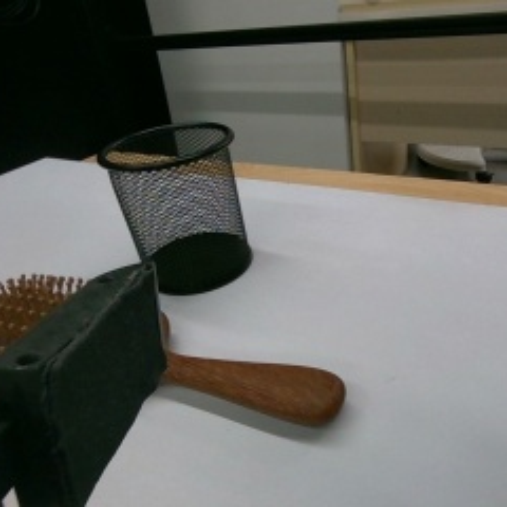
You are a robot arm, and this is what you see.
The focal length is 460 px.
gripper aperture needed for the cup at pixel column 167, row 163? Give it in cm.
7.5 centimetres wide.
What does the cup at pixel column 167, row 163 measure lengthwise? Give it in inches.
Around 5.0 inches long.
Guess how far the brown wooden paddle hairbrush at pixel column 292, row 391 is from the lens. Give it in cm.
I'd say 21.5 centimetres.
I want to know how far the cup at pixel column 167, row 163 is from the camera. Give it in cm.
Roughly 27.3 centimetres.
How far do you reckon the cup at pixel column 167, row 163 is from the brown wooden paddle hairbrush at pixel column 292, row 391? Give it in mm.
Approximately 153 millimetres.
